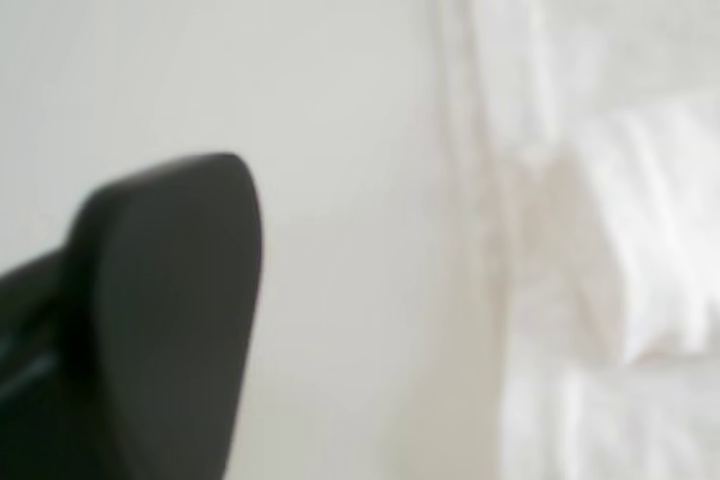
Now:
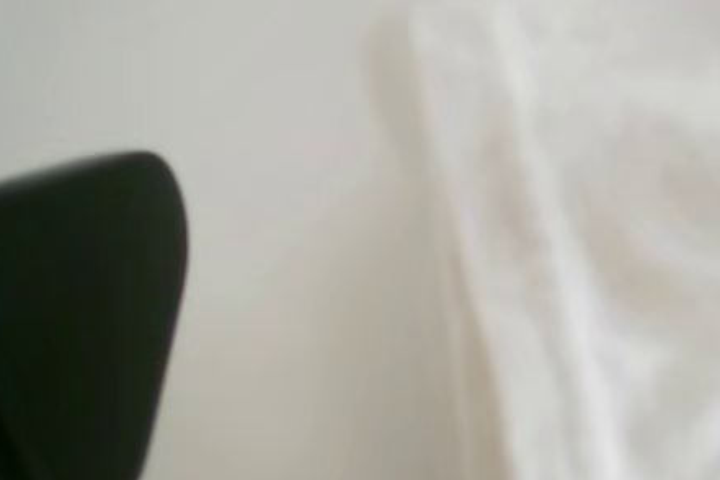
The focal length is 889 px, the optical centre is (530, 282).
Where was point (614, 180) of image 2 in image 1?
[618, 101]
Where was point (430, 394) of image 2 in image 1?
[509, 252]
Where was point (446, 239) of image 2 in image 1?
[513, 154]
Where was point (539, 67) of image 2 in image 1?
[564, 43]
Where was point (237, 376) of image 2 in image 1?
[383, 261]
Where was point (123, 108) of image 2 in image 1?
[304, 111]
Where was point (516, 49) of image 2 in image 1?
[549, 35]
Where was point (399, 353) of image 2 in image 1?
[487, 229]
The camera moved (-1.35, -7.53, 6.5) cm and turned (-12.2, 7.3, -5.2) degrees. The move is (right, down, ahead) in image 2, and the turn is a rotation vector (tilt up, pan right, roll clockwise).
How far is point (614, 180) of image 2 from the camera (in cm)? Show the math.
Match in image 1: (618, 101)
Lens distortion: small
Corrected for the turn = (618, 101) rotated by (12.2, -7.3, 5.2) degrees = (532, -102)
Disparity in y = -102 − 180 = -282 px
Pixels from centre = -102 − 282 = -384 px
Depth = (focal length × move down − pixels from centre × move ahead) ÷ disparity = (889 × (-7.53) − (-384) × 6.5) ÷ (-282) = (-6694.17 − (-2496)) ÷ (-282) = -4198.17 ÷ (-282) = 14.9 cm
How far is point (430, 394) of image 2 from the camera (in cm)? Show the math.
Match in image 1: (509, 252)
Lens distortion: small
Corrected for the turn = (509, 252) rotated by (12.2, -7.3, 5.2) degrees = (404, 50)
Disparity in y = 50 − 394 = -344 px
Pixels from centre = 50 − 282 = -232 px
Depth = (focal length × move down − pixels from centre × move ahead) ÷ disparity = (889 × (-7.53) − (-232) × 6.5) ÷ (-344) = (-6694.17 − (-1508)) ÷ (-344) = -5186.17 ÷ (-344) = 15.1 cm
